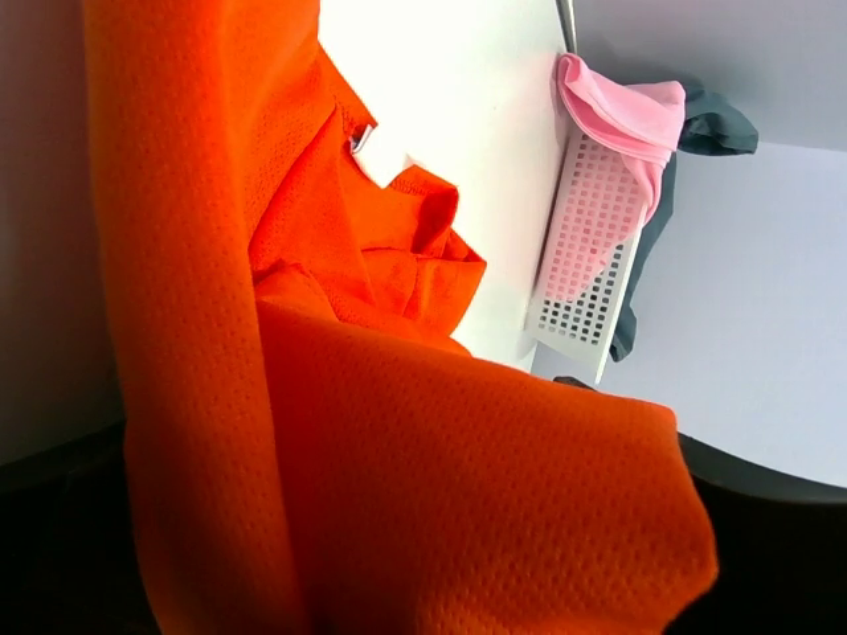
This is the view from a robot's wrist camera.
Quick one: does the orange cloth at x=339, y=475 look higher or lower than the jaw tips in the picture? lower
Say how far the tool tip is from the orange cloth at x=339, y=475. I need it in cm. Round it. 8
